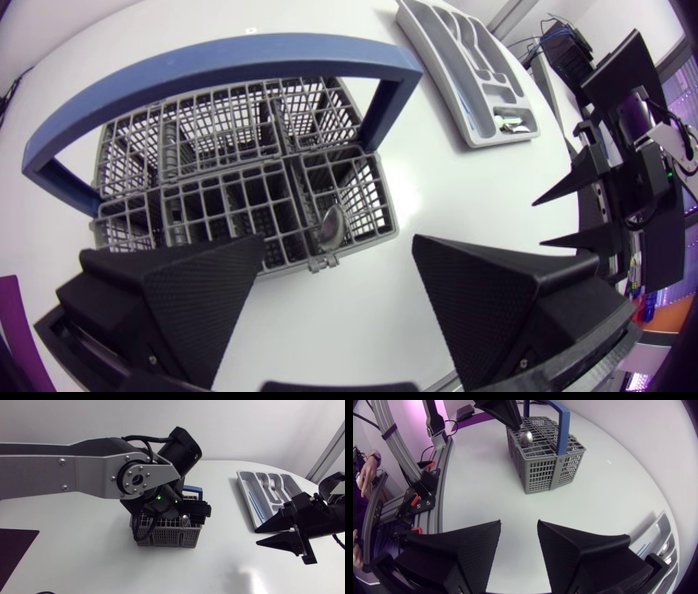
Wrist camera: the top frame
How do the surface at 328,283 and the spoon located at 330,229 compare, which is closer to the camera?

the spoon located at 330,229

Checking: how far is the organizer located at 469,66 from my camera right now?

approx. 39.1 cm

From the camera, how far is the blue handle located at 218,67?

approx. 6.4 cm

